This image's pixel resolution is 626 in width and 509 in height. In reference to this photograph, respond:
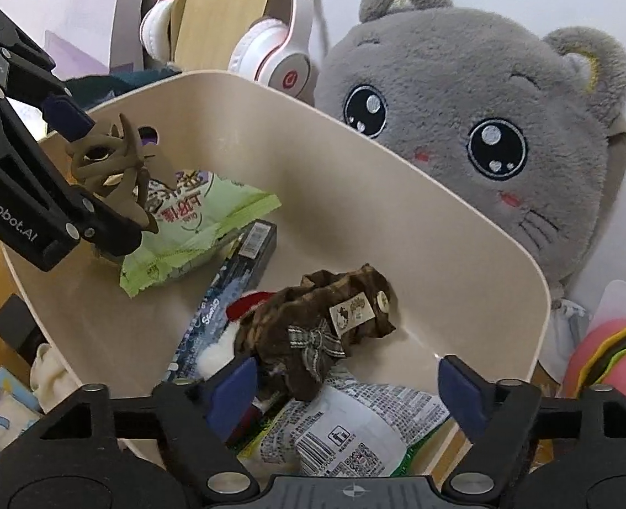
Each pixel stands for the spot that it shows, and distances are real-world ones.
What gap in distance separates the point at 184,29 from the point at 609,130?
45.3 centimetres

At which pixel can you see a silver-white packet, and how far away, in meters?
(356, 427), 0.185 meters

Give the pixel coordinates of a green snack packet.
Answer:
[185, 222]

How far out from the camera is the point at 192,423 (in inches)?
2.96

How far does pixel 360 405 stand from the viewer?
191 millimetres

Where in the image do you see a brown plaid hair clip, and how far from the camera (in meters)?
(323, 328), 0.215 meters

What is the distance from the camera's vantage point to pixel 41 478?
0.163 feet

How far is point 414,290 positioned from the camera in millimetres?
274

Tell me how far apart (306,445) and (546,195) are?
22.9cm

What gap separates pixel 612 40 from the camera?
0.689 ft

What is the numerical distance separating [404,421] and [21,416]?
0.21 metres

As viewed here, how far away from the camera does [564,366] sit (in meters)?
0.28

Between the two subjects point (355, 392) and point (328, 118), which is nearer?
point (355, 392)

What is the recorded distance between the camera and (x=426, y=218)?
0.817 ft

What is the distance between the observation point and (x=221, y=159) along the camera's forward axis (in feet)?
1.06

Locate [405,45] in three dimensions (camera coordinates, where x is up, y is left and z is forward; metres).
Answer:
(0.153, -0.064, 0.266)

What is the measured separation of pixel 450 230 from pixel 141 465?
0.721 feet

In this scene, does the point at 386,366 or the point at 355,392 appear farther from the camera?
the point at 386,366

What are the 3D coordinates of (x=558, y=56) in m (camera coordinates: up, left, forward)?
(0.141, -0.168, 0.227)

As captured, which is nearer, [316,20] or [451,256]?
[451,256]
